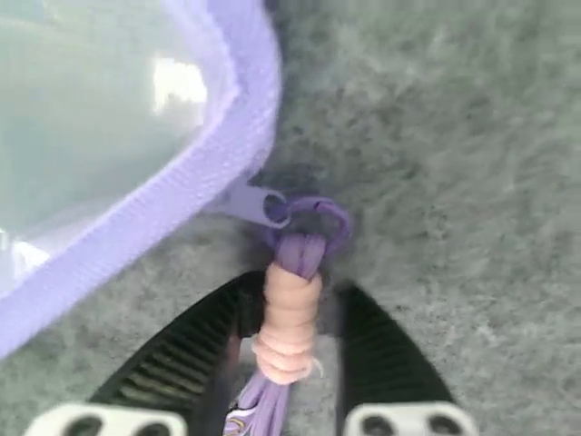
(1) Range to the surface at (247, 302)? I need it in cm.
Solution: Somewhere near 11.0 centimeters.
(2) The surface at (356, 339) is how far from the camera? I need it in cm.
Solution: Estimated at 10.1 centimeters.
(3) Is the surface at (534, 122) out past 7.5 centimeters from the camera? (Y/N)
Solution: Y
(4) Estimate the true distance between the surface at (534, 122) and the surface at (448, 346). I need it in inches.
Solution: Estimated: 2.8 inches.
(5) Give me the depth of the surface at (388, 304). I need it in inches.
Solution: That's 5.0 inches.
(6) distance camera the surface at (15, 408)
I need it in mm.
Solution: The surface at (15, 408) sits about 143 millimeters away.
